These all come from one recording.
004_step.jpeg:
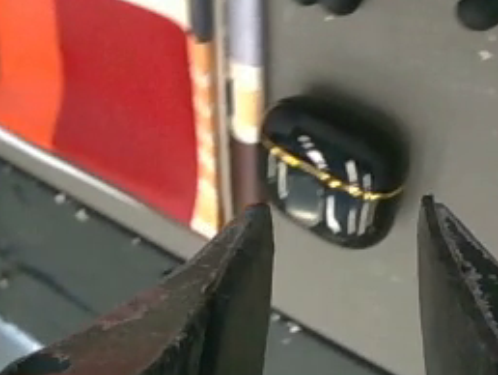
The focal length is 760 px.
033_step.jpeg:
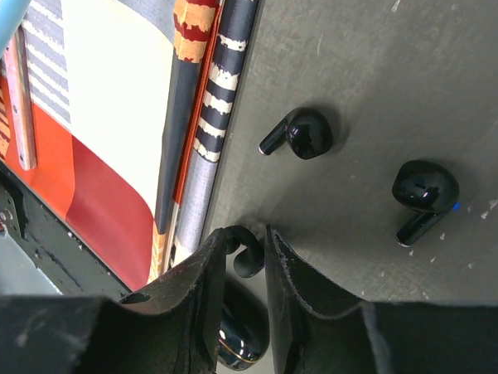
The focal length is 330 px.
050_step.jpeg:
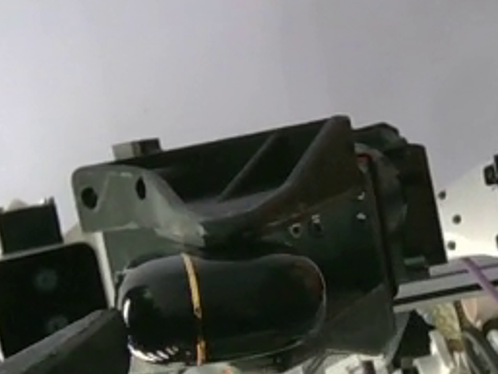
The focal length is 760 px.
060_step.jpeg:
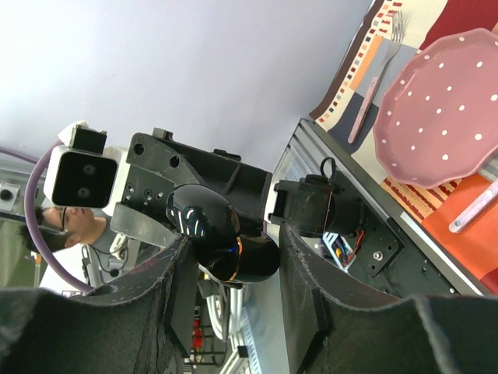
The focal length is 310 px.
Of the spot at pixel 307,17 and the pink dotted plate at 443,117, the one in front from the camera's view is the pink dotted plate at 443,117.
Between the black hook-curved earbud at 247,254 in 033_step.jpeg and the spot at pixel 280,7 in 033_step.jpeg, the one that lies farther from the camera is the black hook-curved earbud at 247,254 in 033_step.jpeg.
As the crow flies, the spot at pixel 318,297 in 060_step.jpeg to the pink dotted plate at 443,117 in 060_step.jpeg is 40.7cm.
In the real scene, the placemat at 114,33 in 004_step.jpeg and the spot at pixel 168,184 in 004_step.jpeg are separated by 6.4cm, point to point.
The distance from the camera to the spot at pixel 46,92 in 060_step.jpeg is 57.5cm.
